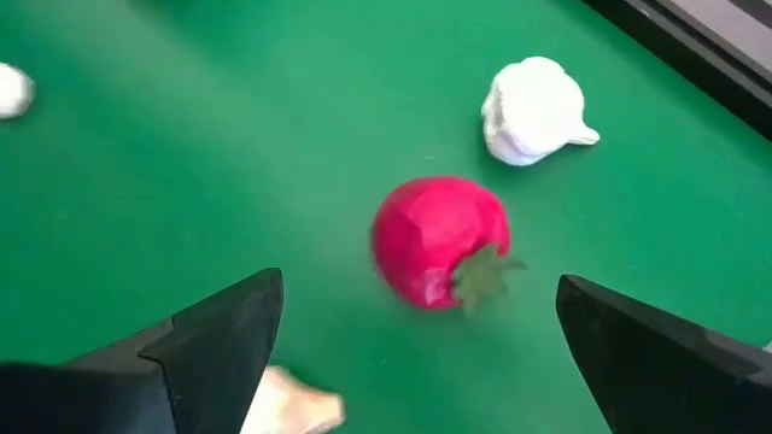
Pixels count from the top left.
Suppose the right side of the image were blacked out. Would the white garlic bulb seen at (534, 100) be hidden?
Yes.

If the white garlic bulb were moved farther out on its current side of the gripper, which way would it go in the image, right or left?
Right.

